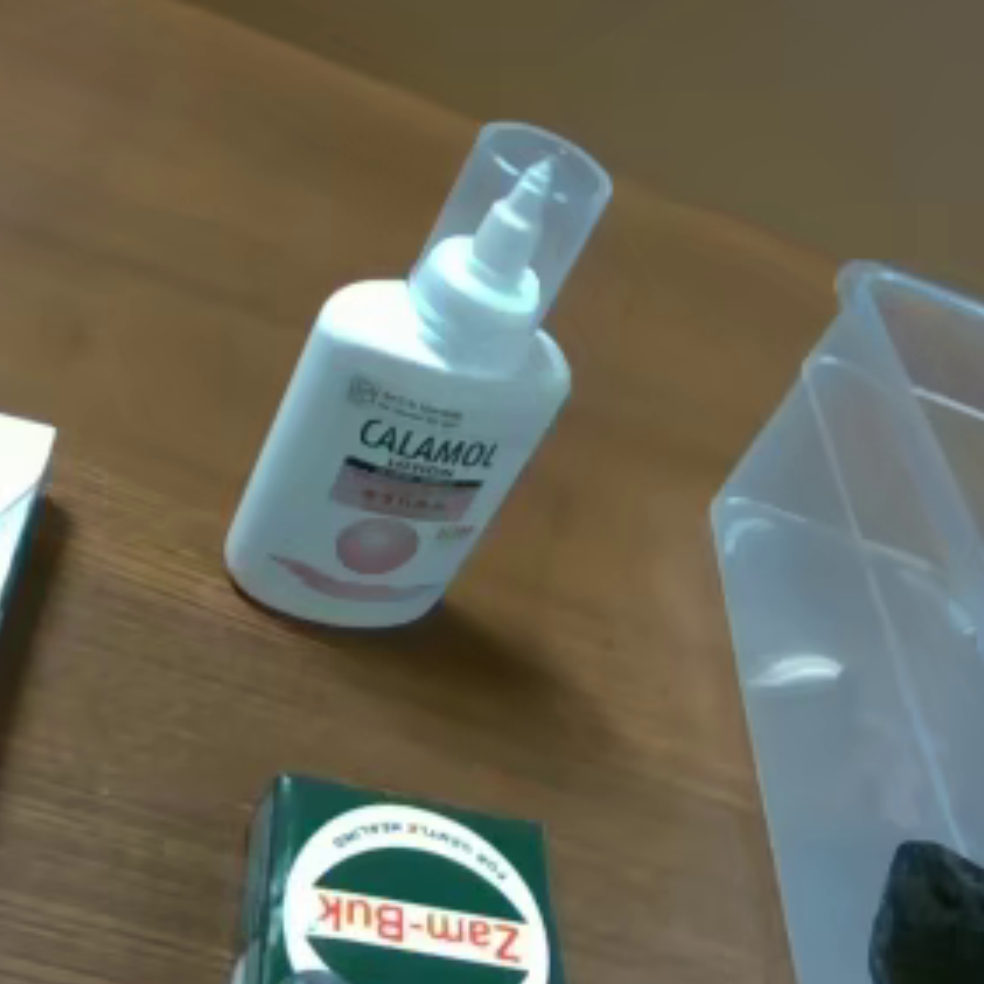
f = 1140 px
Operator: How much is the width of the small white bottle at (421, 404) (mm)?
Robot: 60
